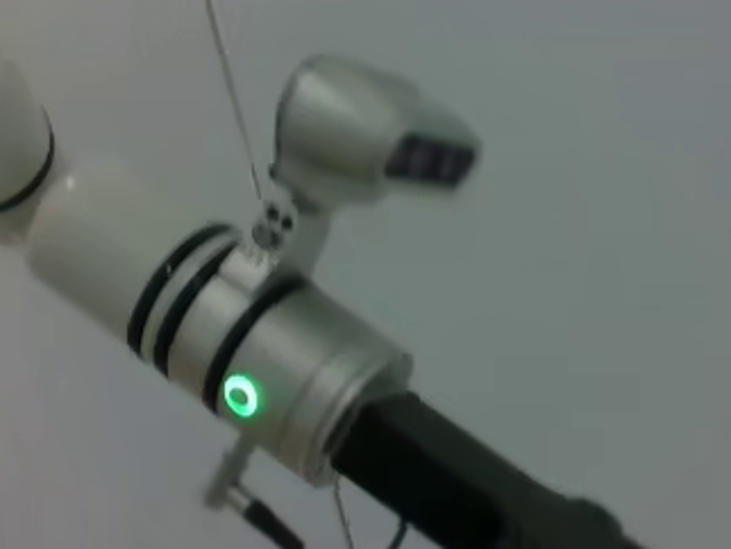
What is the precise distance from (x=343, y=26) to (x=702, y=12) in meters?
0.234

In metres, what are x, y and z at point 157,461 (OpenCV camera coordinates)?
(-0.123, 0.112, 0.824)

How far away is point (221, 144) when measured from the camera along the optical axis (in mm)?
851

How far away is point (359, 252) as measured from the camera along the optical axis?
0.854 m

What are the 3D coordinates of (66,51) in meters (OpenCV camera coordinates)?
(-0.179, -0.135, 0.846)

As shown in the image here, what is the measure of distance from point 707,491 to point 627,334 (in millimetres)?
111

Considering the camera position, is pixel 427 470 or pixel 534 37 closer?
pixel 427 470

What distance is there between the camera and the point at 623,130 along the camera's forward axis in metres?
0.881

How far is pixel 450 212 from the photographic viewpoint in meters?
0.863

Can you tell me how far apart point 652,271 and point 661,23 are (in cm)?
16.1

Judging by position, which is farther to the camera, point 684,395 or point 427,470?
point 684,395

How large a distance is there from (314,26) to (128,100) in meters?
0.124

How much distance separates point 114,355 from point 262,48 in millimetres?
209

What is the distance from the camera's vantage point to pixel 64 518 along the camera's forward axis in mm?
814

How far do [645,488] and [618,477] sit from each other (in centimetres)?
1.9

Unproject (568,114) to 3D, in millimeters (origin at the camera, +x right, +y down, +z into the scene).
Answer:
(130, -103, 878)

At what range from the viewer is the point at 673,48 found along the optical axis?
0.889 m

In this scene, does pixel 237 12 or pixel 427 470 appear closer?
pixel 427 470

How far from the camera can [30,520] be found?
811 millimetres

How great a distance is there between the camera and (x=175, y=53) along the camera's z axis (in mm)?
854

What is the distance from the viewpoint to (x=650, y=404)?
863 millimetres
